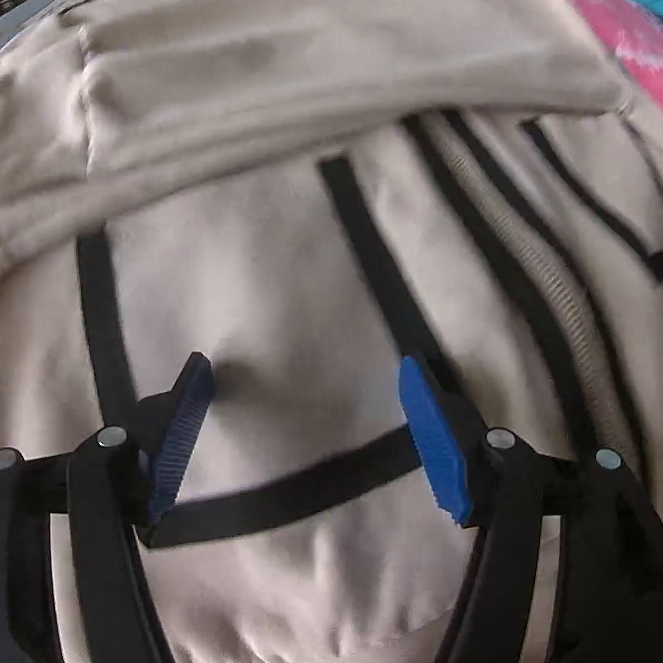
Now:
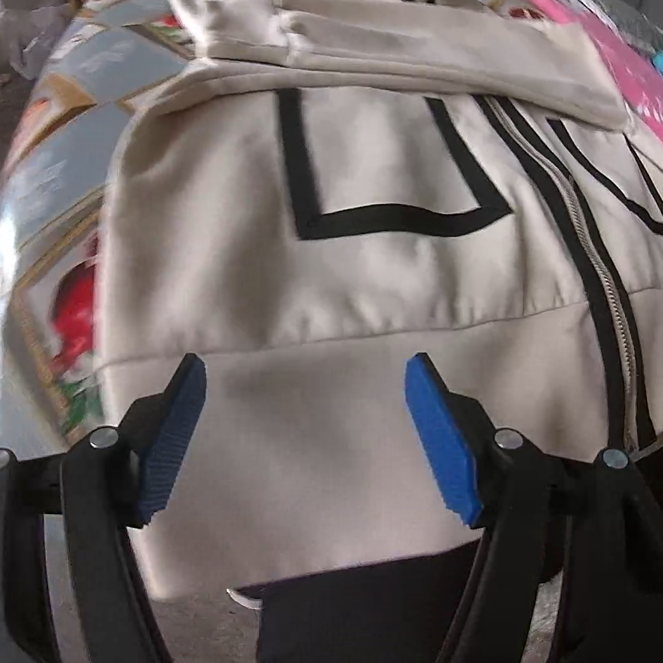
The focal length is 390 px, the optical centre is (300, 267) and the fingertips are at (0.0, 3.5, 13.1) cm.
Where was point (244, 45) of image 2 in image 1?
[21, 168]
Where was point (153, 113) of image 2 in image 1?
out of view
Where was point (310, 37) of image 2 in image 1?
[120, 105]
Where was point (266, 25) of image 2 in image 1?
[63, 99]
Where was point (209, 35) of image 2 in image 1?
out of view
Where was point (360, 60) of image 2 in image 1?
[196, 131]
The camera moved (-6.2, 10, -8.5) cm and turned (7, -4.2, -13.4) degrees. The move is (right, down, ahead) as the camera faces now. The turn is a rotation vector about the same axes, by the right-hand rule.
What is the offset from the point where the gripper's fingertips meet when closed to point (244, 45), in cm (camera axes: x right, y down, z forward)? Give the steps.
Same point in image 1: (21, 168)
Lens distortion: too large to triangulate
Estimated depth ≈ 23.6 cm
Right of the camera ≈ -3.9 cm
Down from the camera ≈ -15.3 cm
Offset = (right, down, depth) - fingertips = (-3.9, -15.3, 23.6) - (0.0, 3.5, 13.1) = (-3.9, -18.8, 10.5) cm
Between the fingers? no
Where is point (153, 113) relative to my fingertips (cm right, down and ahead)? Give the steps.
Same point in image 1: out of view, so can't triangulate
Estimated depth ≈ 19.8 cm
Right of the camera ≈ -8.4 cm
Down from the camera ≈ -8.8 cm
Offset = (right, down, depth) - fingertips = (-8.4, -8.8, 19.8) - (0.0, 3.5, 13.1) = (-8.4, -12.3, 6.7) cm
Between the fingers? no
